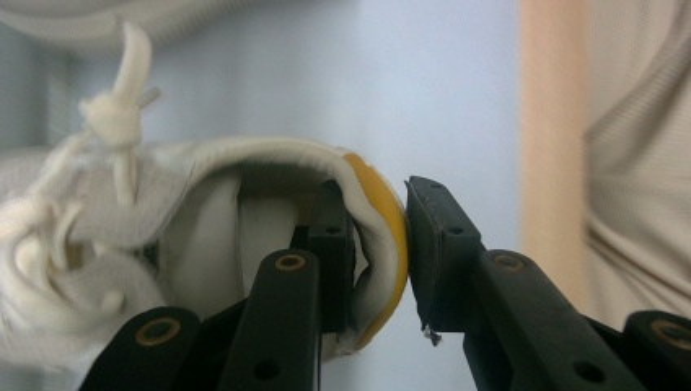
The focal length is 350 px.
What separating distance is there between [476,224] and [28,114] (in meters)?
0.242

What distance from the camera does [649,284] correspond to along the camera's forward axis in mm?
226

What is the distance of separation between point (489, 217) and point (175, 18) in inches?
7.58

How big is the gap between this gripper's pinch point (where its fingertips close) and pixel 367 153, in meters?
0.068

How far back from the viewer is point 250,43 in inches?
7.22

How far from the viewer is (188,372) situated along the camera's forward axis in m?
0.052

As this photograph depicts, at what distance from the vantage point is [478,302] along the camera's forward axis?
68 millimetres

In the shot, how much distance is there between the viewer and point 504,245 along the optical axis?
0.167m

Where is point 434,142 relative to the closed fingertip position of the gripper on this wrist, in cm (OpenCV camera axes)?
(3.4, -3.2, 6.0)

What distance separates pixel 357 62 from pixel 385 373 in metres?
0.154

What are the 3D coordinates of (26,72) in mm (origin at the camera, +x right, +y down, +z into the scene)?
(-173, -67, 191)

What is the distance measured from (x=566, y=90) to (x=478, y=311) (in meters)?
0.168

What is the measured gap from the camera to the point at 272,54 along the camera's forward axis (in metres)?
0.182

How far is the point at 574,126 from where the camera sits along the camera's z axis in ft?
0.607

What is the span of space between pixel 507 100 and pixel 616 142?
0.124 meters

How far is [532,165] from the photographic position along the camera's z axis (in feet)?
0.604

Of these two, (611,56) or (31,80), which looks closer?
(31,80)

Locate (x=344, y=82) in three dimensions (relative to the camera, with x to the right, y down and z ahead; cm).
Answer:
(0.0, -5.7, 17.8)

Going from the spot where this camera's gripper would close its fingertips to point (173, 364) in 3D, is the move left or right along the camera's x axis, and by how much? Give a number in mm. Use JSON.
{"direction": "left", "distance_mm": 35}

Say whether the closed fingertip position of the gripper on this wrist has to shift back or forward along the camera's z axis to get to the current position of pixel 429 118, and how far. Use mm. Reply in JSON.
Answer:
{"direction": "forward", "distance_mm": 61}

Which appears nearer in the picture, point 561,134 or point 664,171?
point 561,134

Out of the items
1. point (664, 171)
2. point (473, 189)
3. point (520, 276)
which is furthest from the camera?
point (664, 171)

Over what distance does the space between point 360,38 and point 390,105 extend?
0.038 meters

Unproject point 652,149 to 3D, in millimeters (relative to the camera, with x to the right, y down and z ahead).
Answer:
(200, -30, 227)

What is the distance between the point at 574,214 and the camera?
0.182 meters

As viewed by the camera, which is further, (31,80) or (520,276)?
(31,80)

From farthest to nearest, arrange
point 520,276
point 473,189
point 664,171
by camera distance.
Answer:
point 664,171, point 473,189, point 520,276
